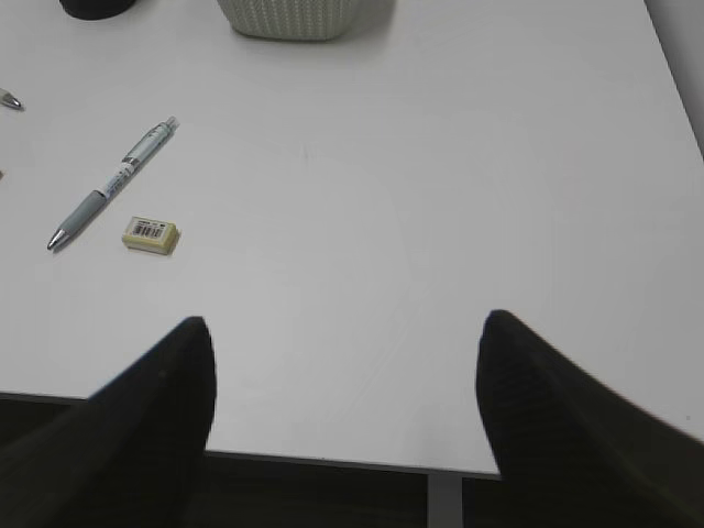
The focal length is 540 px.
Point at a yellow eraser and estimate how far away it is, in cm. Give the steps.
Pixel: (147, 235)
Opposite edges: (147, 251), (153, 220)
Apparent size = √((153 − 147)² + (251 − 220)²) = 32 px
Actual size ≈ 2.3 cm
Depth = focal length × actual size ÷ apparent size = 540 × 2.3 ÷ 32 = 38.8 cm
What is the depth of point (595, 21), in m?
0.528
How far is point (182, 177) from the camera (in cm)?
42.8
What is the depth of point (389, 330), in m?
0.356
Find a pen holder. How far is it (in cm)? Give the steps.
Pixel: (267, 19)
Opposite edges: (229, 20), (352, 20)
Apparent size = 352 − 229 = 123 px
Actual size ≈ 11.5 cm
Depth = focal length × actual size ÷ apparent size = 540 × 11.5 ÷ 123 = 50.5 cm
